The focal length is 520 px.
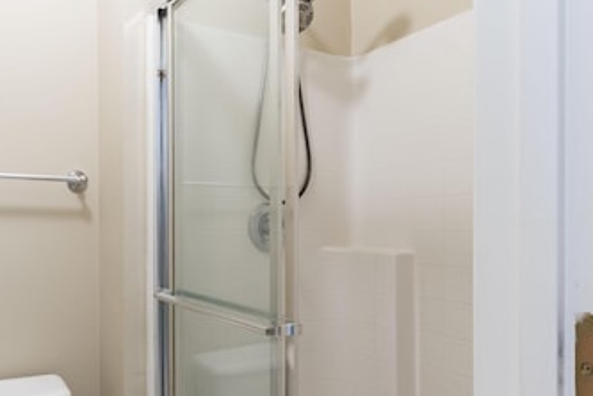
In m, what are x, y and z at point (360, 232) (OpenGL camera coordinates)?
(0.22, -0.13, -1.93)

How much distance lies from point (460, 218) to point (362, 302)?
0.45 meters

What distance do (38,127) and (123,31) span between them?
429 mm

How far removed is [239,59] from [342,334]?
1066mm

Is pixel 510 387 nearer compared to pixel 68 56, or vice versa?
pixel 510 387

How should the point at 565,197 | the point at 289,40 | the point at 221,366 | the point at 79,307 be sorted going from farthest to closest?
1. the point at 79,307
2. the point at 221,366
3. the point at 289,40
4. the point at 565,197

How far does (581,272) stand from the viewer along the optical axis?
488 mm

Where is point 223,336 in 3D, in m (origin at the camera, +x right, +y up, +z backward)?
(-0.19, -0.35, -1.27)

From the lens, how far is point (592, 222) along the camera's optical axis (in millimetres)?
486

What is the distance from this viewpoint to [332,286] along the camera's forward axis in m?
1.88

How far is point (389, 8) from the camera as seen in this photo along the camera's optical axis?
189 cm

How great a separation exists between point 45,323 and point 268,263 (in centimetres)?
94

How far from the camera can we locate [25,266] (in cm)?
158

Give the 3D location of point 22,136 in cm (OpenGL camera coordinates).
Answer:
(-90, 20, -161)

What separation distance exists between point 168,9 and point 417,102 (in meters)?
0.83

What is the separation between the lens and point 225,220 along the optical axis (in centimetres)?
128

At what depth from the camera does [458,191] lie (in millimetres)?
1650

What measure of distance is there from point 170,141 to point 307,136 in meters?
0.55

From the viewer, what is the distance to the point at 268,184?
3.70ft

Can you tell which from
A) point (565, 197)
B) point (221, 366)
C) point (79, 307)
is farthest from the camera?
point (79, 307)

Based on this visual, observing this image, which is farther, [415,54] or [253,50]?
[415,54]

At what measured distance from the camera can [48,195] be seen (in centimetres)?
164

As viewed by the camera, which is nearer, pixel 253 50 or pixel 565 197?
pixel 565 197
